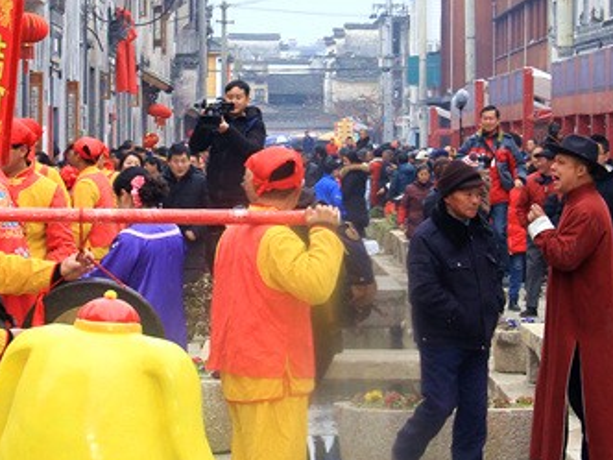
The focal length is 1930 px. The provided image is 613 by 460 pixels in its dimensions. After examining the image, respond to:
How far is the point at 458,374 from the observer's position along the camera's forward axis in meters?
10.2

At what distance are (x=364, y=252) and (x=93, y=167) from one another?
5278mm

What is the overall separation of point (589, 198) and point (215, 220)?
4.10 meters

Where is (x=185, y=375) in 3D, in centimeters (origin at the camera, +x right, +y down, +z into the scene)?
(-32, 39, 520)

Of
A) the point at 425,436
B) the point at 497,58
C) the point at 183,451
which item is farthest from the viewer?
the point at 497,58

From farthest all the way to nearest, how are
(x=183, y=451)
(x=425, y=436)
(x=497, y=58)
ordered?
1. (x=497, y=58)
2. (x=425, y=436)
3. (x=183, y=451)

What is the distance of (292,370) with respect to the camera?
24.2 ft

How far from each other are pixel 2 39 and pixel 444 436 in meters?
3.31

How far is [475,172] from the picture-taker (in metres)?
10.1

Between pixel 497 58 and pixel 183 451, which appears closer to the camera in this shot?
pixel 183 451

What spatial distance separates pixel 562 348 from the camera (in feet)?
34.0

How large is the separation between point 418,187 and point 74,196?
10.7 m

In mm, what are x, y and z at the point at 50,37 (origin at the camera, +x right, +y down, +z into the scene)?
(-4211, -3160, 31682)

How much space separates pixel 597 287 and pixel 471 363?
31.0 inches

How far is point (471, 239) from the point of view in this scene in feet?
33.8

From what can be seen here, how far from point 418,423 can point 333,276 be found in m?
3.17

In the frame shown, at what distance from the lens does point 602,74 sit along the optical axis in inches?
1193

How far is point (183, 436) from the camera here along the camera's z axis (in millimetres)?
5142

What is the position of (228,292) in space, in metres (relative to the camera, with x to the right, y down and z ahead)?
(-0.31, 0.24, 7.54)

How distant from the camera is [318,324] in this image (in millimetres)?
8712

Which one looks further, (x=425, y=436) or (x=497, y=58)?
(x=497, y=58)

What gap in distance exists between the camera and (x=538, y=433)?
10675 millimetres
